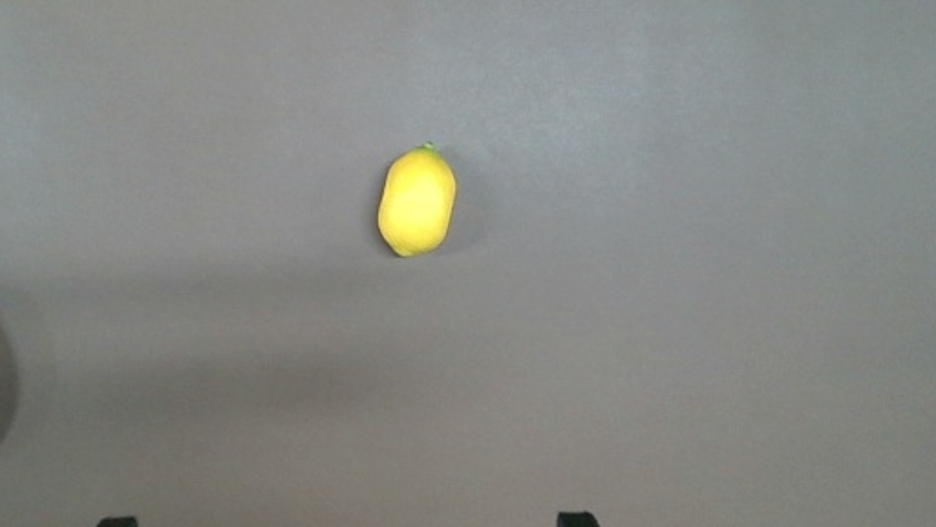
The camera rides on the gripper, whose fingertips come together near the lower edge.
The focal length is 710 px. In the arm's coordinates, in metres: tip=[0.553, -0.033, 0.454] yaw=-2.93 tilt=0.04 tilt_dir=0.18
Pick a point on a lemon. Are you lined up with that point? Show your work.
Lemon: at (415, 209)
Going straight down, the gripper lands at: (403, 274)
Error right in the picture ≈ 0.012 m
Error up in the picture ≈ 0.059 m
Picture right, in the arm's axes = (cos(yaw), sin(yaw)) = (cos(-2.93), sin(-2.93)) = (-0.978, -0.210)
Picture up, in the arm's axes = (-sin(yaw), cos(yaw)) = (0.210, -0.978)
Move = error right · picture right + error up · picture up = 0.012 · (-0.978, -0.210) + 0.059 · (0.210, -0.978) = (0.001, -0.060) m
New position = tip + move = (0.553, -0.033) + (0.001, -0.060) = (0.554, -0.093) m
Length of the move = √(0.001² + (-0.060)²) = 0.060 m
Lined up (within 0.02 m)? 0.060 ≥ 0.02, so no
